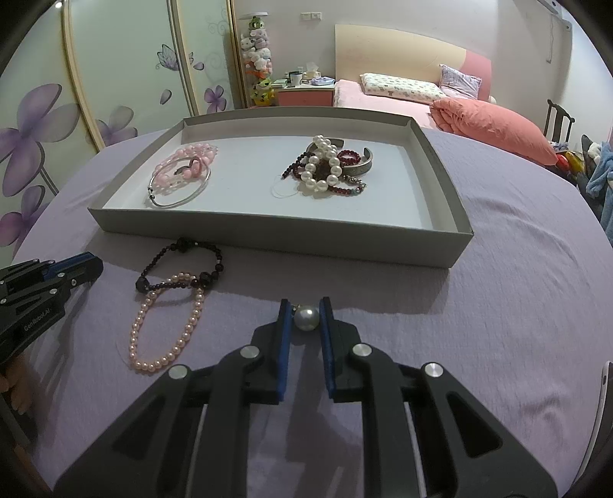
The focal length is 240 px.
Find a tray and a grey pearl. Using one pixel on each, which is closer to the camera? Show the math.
Tray: pixel (409, 217), depth: about 17.0 cm
Grey pearl: pixel (307, 315), depth: about 11.5 cm
Depths: 11.5 < 17.0
Answer: grey pearl
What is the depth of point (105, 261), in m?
0.156
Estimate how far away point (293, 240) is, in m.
0.139
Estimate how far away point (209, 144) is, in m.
0.276
